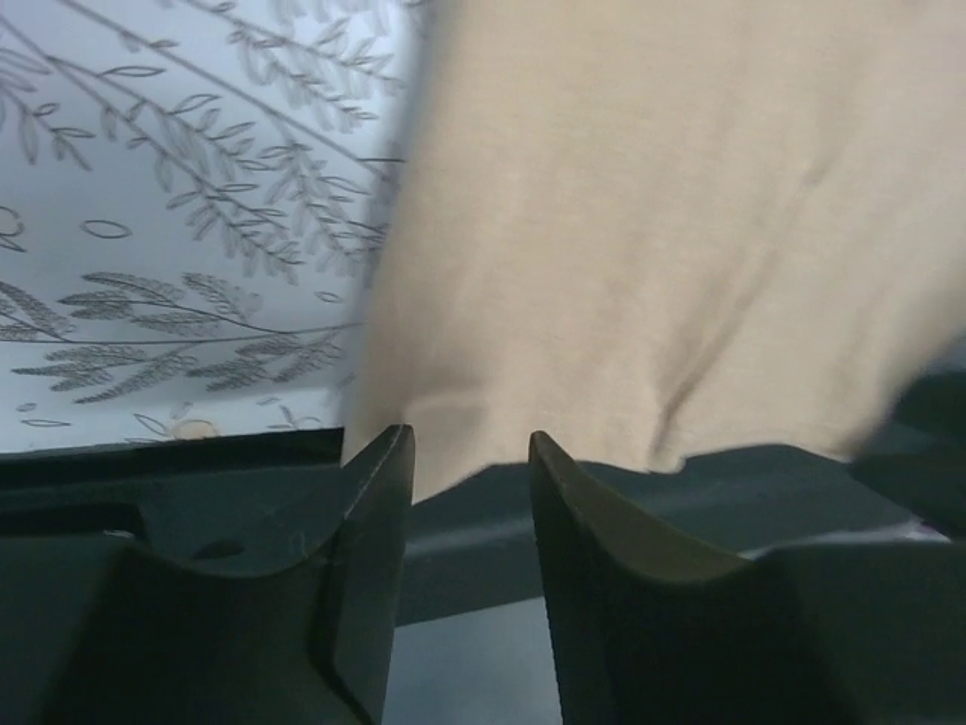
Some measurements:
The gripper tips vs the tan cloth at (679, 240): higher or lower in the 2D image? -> The gripper tips are lower in the 2D image.
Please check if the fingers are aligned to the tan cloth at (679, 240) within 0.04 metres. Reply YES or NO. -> NO
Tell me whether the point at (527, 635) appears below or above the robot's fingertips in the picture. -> In the picture, the point at (527, 635) is below the robot's fingertips.
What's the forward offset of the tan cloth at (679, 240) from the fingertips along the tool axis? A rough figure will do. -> About 5 centimetres, forward only.
